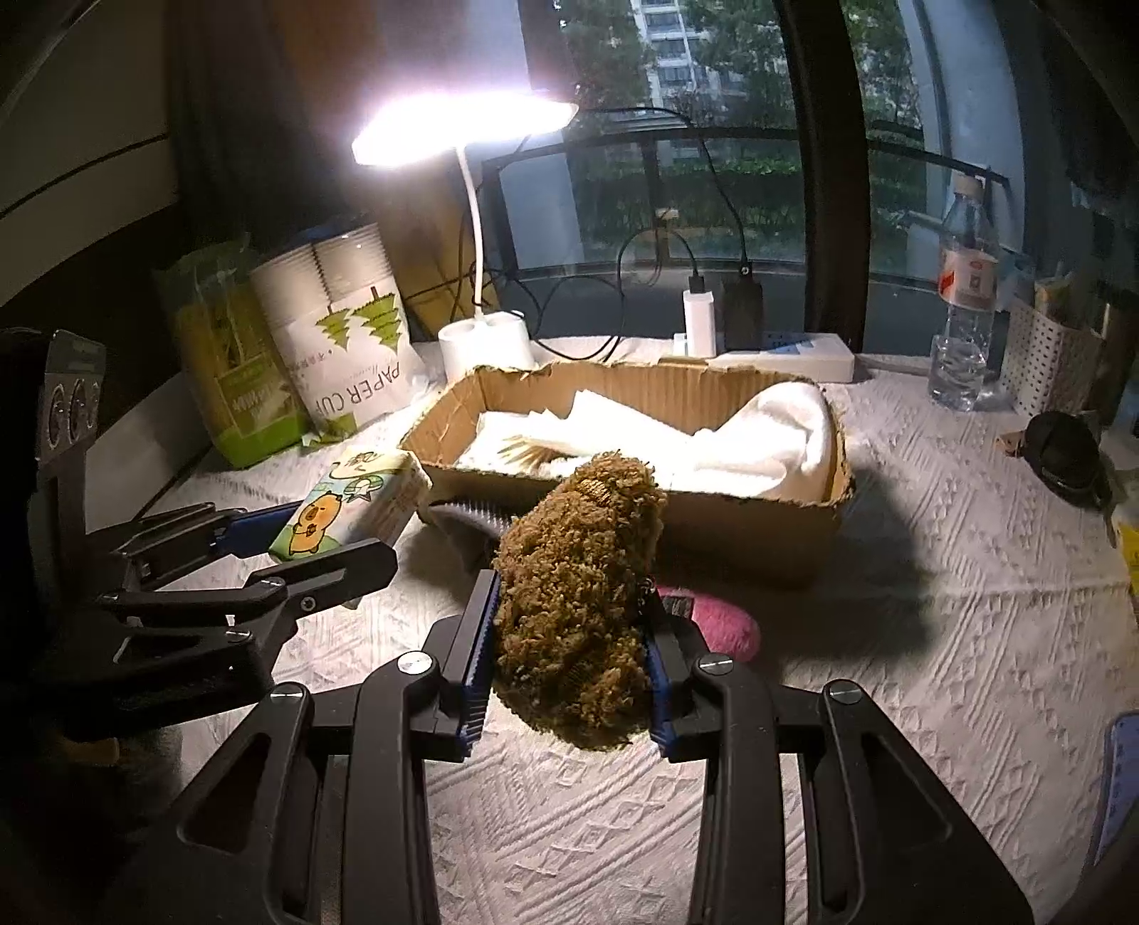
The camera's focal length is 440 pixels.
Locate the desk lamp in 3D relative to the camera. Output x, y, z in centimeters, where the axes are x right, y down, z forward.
-7.7, -12.9, 41.5
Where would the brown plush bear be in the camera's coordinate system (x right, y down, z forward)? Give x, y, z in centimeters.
0.3, 2.7, 9.1
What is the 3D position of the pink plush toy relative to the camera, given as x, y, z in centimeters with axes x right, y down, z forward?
6.7, 7.0, 17.1
